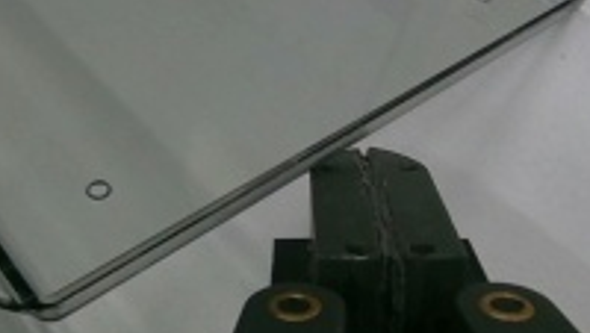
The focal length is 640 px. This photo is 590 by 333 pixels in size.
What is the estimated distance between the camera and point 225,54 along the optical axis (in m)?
0.140

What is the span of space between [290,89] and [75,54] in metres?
0.051

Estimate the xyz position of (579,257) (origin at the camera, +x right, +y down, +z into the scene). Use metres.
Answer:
(0.049, 0.016, 0.108)

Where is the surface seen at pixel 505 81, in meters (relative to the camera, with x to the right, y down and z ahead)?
(0.043, -0.017, 0.128)

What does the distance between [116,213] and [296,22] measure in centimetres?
5.7

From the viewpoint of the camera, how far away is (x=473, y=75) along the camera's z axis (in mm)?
130

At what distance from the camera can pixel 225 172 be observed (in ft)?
0.409

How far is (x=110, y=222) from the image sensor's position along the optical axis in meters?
0.122

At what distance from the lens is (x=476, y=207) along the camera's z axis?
0.115 metres

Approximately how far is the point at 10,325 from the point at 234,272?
0.040 m

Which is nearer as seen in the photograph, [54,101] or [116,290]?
[116,290]

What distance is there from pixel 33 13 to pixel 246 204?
76 millimetres

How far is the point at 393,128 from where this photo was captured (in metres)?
0.126

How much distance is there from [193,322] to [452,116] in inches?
2.47

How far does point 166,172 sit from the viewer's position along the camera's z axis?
12.6 centimetres

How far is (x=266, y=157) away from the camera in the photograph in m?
0.125

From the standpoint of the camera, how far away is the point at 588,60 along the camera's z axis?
0.423ft

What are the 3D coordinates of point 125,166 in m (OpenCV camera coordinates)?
(-0.033, 0.000, 0.128)

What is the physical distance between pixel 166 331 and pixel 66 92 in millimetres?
60
